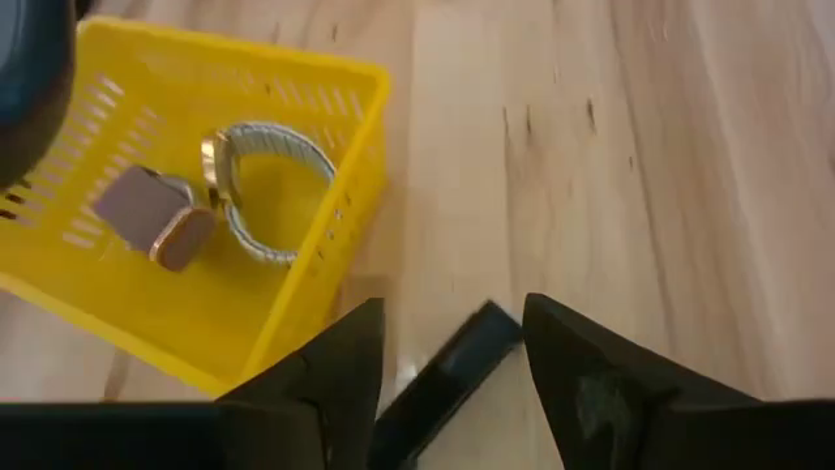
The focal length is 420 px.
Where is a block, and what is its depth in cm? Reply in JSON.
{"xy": [450, 372], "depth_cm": 14.7}
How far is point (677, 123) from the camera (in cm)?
17.6
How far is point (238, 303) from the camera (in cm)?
18.4
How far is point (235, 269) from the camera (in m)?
0.189
